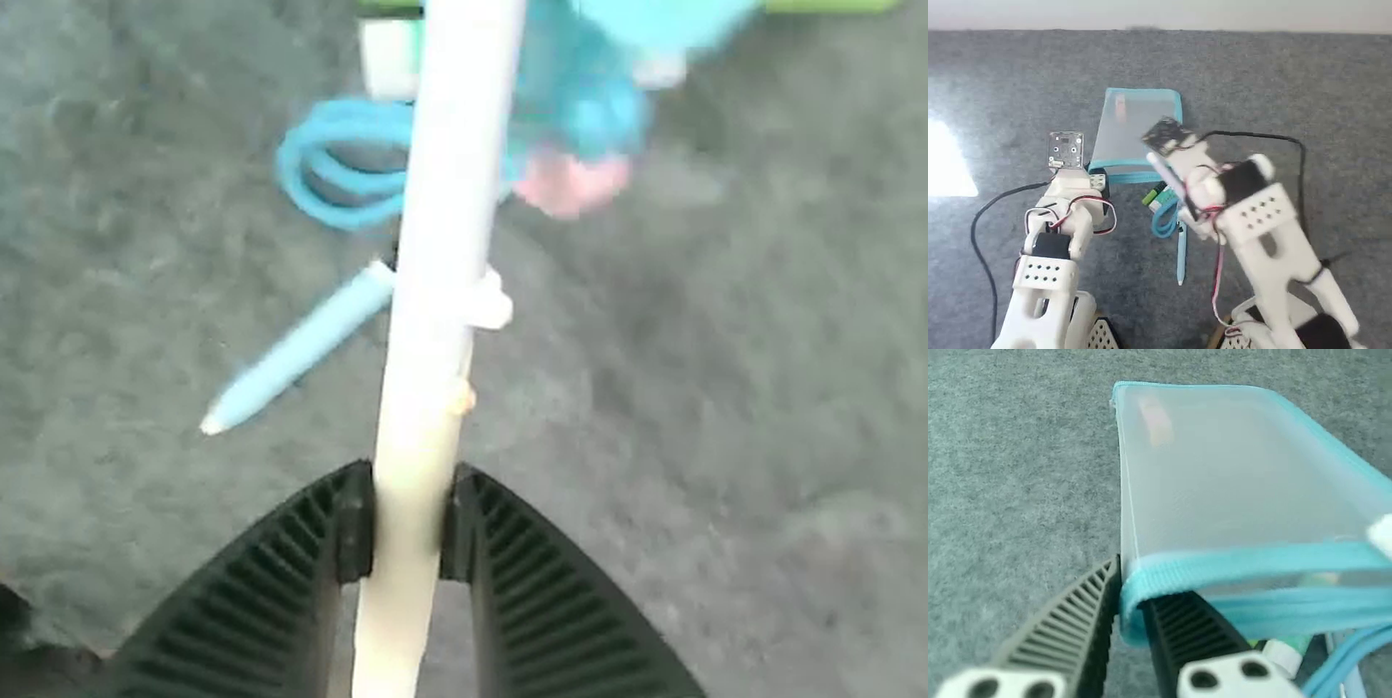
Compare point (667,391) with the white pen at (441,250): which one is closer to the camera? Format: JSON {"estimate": "white pen at (441,250)"}
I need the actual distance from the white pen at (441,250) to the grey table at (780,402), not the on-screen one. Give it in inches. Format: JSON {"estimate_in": 6.7}
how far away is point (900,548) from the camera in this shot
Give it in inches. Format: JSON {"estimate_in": 10.2}
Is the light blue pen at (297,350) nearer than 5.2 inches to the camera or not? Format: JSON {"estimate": false}
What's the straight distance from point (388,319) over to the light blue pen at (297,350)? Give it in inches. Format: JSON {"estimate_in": 1.1}
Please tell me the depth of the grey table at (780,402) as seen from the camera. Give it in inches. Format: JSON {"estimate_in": 9.6}
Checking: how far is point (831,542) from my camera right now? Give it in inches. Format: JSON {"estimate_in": 10.1}
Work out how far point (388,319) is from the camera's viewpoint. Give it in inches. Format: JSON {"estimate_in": 8.9}
